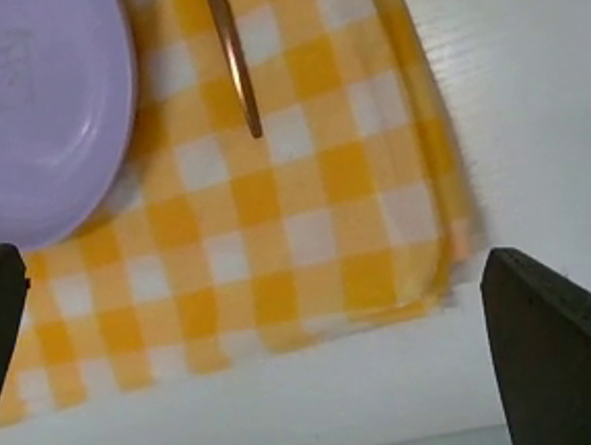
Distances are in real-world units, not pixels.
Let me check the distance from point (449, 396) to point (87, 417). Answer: Approx. 221 millimeters.
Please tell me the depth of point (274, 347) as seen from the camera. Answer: Approx. 405 millimeters.
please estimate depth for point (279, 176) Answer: Approx. 392 millimeters.
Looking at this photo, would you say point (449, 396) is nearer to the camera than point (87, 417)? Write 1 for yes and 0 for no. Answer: 1
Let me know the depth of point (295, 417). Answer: Approx. 428 millimeters.
